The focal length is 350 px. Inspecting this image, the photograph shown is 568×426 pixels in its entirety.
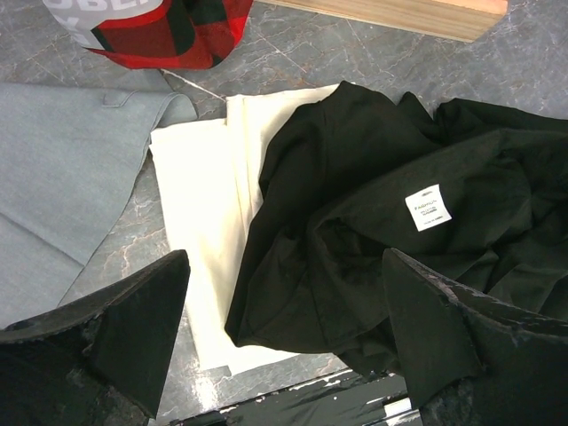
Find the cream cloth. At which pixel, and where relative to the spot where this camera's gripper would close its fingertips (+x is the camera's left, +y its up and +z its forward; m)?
[204, 221], offset (0.076, 0.011, 0.169)

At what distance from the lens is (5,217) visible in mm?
306

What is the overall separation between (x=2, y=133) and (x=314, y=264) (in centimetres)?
30.1

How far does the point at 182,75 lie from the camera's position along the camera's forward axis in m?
0.34

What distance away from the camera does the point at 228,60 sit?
34.7 centimetres

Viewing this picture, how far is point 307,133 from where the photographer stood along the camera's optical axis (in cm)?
29.4

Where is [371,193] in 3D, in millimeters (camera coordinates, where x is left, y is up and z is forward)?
(-62, 14, 263)

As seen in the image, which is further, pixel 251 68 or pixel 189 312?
pixel 251 68

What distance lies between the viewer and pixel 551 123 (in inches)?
14.47

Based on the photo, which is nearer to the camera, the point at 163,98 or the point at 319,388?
the point at 163,98

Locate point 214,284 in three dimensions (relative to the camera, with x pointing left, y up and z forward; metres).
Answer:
(0.069, -0.066, 0.318)

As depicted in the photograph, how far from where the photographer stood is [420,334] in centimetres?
10.7

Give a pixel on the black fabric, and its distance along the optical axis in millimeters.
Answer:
[373, 195], 265 millimeters

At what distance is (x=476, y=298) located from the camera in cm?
9.1

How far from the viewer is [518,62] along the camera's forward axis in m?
0.40

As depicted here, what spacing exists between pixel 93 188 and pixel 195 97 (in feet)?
0.42

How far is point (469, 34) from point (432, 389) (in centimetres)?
40.3

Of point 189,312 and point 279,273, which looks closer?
point 279,273

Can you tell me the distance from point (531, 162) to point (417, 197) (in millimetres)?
104
